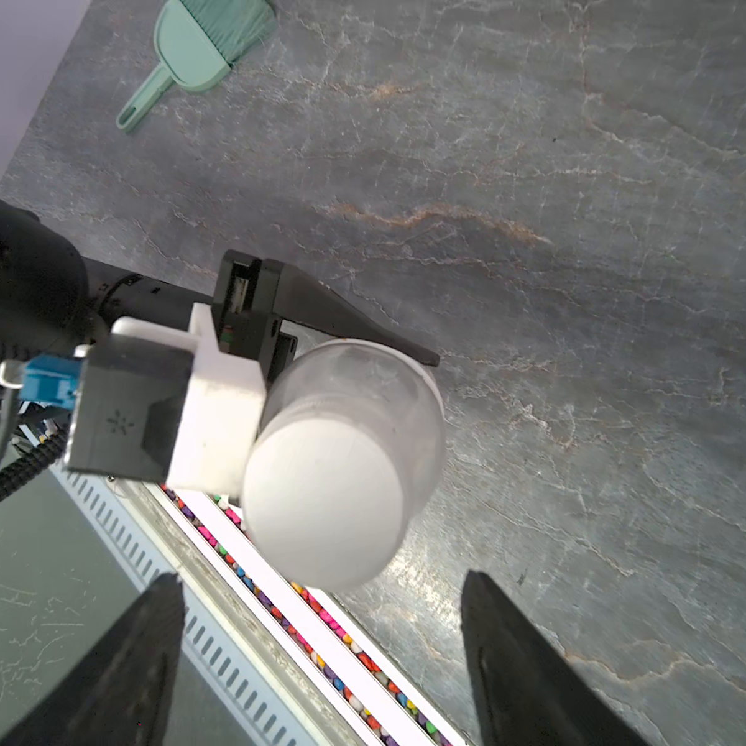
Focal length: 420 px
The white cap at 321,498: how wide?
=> The real width of the white cap at 321,498 is roughly 3.7 cm.
